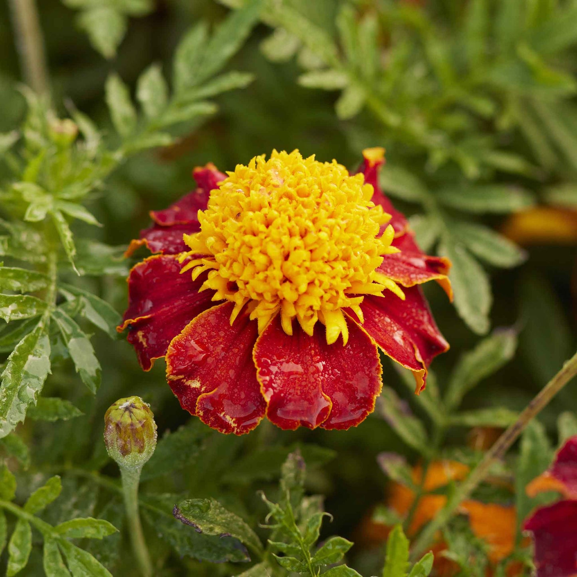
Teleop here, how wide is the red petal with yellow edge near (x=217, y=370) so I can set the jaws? The span of the red petal with yellow edge near (x=217, y=370) from edge to edge is 1.2 cm.
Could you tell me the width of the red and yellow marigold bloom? The width of the red and yellow marigold bloom is 4.4 cm.
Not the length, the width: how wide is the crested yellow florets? To grasp the crested yellow florets, the gripper must open about 2.9 cm.
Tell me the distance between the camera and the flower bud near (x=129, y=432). The estimated depth of the flower bud near (x=129, y=432) from the camera is 13.6 cm.
